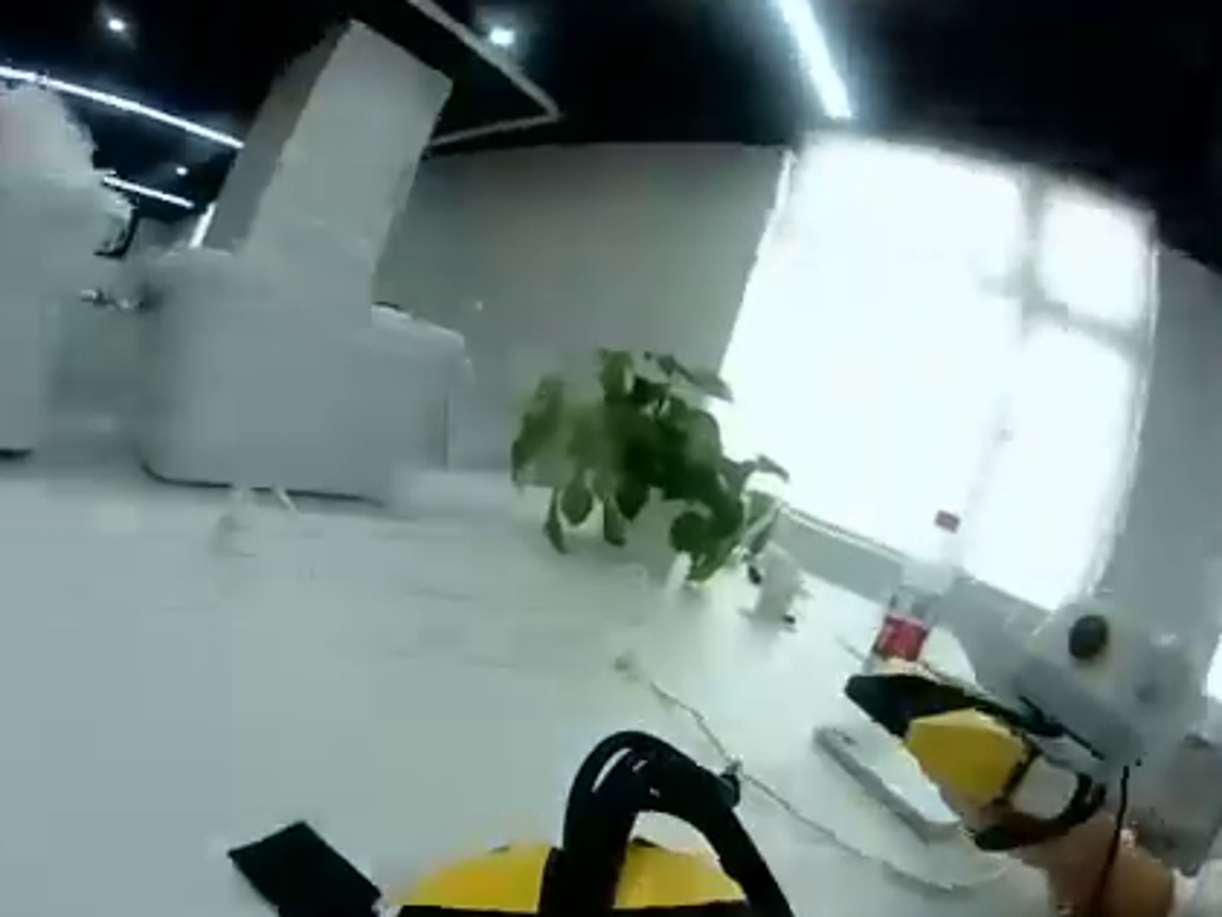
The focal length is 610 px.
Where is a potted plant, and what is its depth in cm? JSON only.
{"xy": [625, 448], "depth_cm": 83.3}
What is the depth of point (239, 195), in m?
2.318
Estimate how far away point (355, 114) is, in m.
2.289
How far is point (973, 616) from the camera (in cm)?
195.6
